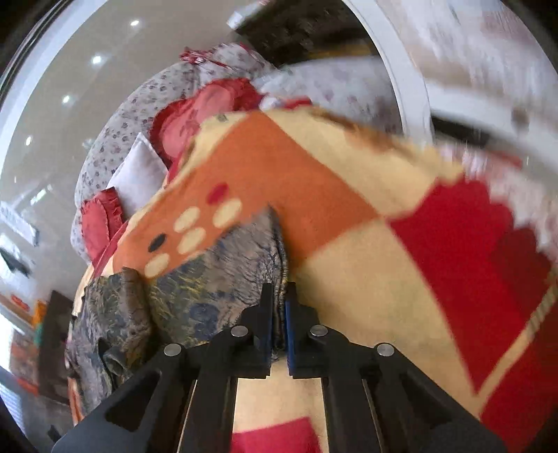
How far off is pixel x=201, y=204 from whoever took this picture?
10.0 in.
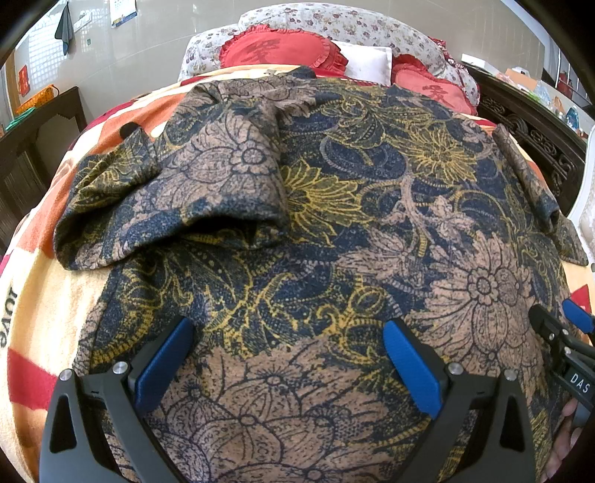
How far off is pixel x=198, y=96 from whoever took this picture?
7.3 in.
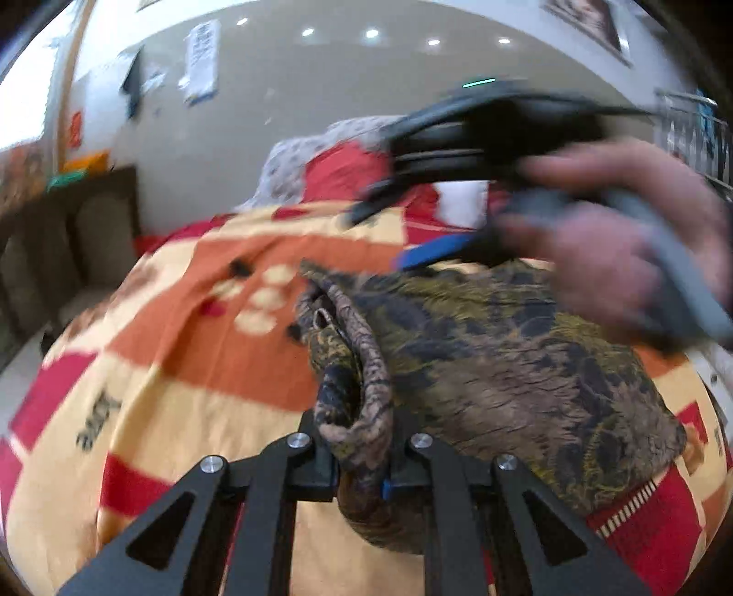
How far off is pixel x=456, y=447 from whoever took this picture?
6.5 in.
